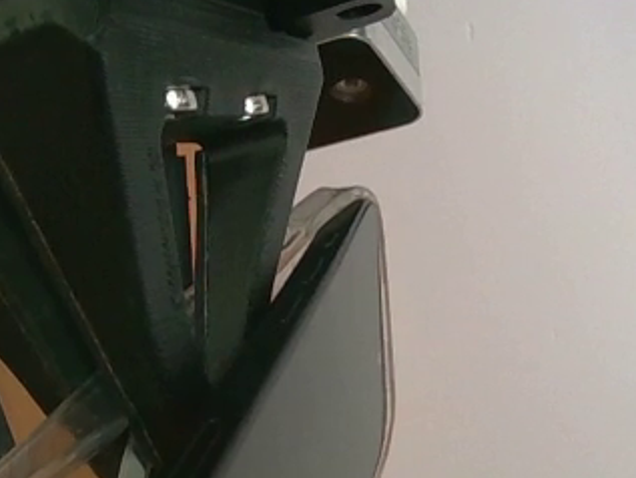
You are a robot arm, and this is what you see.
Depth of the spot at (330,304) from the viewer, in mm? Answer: 143 millimetres
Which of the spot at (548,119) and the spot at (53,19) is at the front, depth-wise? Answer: the spot at (53,19)
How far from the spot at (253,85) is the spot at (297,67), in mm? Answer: 15 millimetres
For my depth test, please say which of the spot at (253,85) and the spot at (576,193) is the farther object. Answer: the spot at (576,193)
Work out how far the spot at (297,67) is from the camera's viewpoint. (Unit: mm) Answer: 135 millimetres
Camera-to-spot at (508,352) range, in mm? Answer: 535 millimetres
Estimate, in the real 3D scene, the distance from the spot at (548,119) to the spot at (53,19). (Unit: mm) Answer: 465 millimetres
